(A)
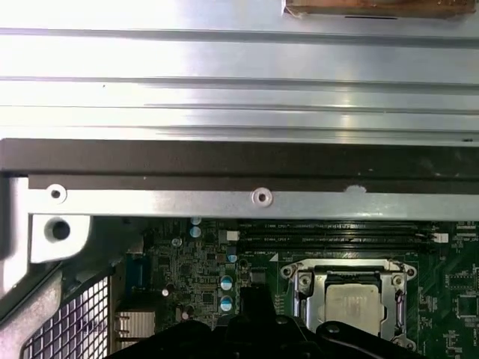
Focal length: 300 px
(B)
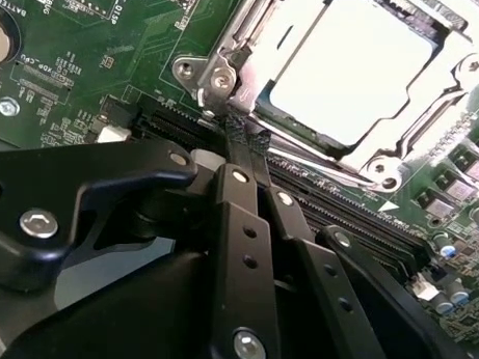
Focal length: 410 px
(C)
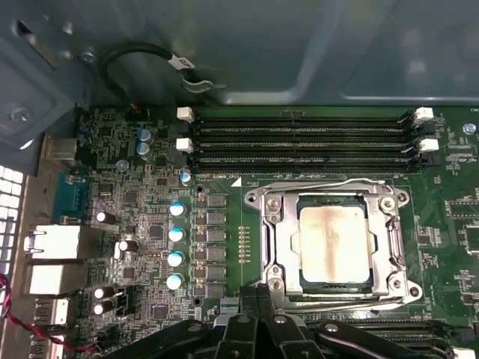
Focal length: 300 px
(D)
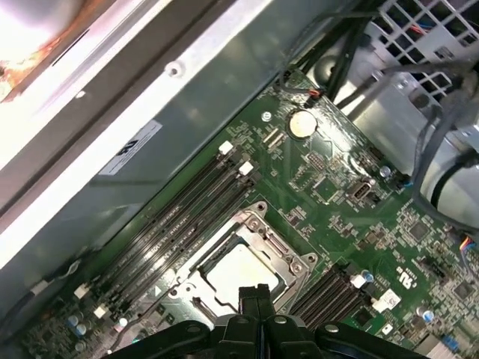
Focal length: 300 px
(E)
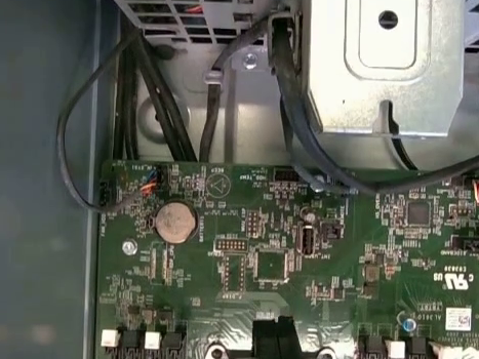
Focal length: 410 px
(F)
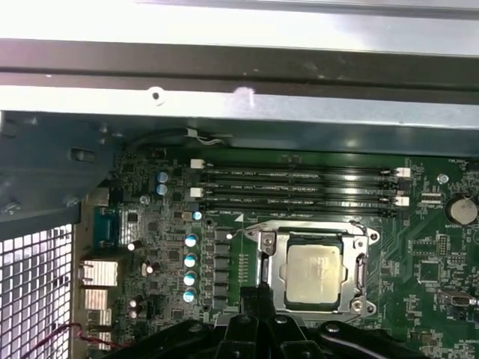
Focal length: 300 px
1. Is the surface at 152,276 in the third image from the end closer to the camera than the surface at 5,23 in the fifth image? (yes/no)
no
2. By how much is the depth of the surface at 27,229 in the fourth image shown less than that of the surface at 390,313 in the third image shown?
89 millimetres
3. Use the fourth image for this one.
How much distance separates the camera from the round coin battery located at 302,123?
222 millimetres
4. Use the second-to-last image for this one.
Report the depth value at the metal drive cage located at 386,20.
124 millimetres
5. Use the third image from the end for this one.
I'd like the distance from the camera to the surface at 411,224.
229 millimetres
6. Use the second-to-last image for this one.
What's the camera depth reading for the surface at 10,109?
136 millimetres
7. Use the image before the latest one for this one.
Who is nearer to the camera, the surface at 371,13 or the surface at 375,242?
the surface at 371,13
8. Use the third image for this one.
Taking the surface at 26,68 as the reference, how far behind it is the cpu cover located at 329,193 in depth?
65 millimetres
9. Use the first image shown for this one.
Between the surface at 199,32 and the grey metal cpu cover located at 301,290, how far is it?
220 millimetres
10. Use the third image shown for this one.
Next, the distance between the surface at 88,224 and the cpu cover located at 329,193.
148 millimetres
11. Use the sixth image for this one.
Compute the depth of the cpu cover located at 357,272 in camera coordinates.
220 millimetres
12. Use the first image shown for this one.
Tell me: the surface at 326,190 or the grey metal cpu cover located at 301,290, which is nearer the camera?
the surface at 326,190
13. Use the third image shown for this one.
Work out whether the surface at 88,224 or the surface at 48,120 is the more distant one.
the surface at 88,224
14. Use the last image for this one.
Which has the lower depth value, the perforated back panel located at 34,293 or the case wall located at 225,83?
the case wall
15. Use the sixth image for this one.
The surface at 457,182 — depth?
227 millimetres
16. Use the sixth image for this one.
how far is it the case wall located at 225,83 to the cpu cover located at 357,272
194 millimetres
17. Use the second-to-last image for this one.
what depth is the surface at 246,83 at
221 millimetres
